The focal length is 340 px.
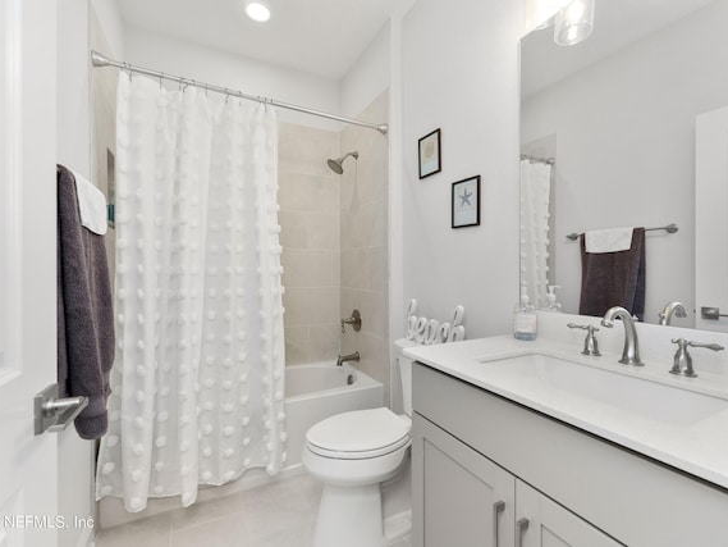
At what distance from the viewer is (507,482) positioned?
77cm

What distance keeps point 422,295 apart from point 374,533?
1.09 metres

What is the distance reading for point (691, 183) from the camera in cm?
90

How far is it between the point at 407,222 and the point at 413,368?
1.09 metres

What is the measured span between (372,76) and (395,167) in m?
0.70

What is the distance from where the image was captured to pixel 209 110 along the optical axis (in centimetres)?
165

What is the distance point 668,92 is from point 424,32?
1288mm

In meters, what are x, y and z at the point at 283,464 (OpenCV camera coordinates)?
(-0.43, 1.01, 1.78)

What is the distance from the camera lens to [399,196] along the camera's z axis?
6.72ft

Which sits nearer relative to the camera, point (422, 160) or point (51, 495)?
point (51, 495)

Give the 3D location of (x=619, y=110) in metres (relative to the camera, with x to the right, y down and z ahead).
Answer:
(0.79, -0.50, 1.04)

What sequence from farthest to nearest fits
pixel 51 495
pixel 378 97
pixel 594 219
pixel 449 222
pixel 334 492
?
pixel 378 97
pixel 449 222
pixel 334 492
pixel 594 219
pixel 51 495

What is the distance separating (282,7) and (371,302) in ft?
5.90

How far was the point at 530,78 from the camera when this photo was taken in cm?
129

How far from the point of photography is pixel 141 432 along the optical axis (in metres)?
1.44

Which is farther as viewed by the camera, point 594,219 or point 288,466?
point 288,466

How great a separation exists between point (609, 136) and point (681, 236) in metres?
0.38

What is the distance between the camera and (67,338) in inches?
31.8

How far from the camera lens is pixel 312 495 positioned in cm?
174

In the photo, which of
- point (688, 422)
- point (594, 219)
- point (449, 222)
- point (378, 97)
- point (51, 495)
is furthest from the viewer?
point (378, 97)

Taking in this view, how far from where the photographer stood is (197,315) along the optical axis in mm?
1554

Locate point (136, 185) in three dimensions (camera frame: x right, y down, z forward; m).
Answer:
(-1.00, -0.39, 1.47)
